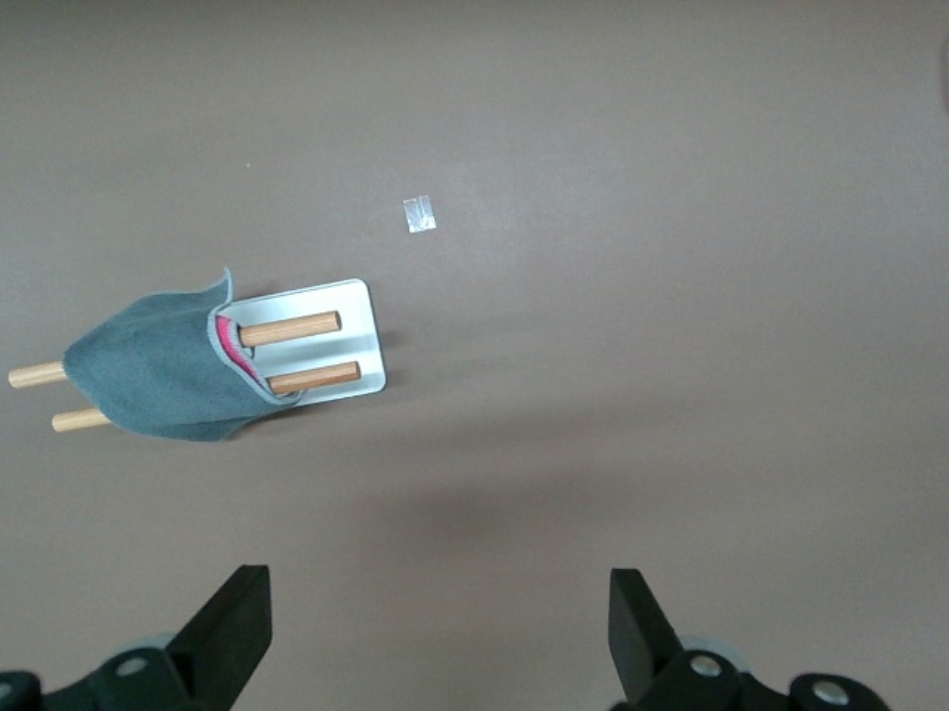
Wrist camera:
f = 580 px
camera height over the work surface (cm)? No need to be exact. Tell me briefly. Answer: The camera is at 54 cm.
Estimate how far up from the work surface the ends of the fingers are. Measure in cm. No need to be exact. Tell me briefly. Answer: I'd estimate 38 cm.
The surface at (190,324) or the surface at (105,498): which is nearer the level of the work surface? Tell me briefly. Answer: It's the surface at (105,498).
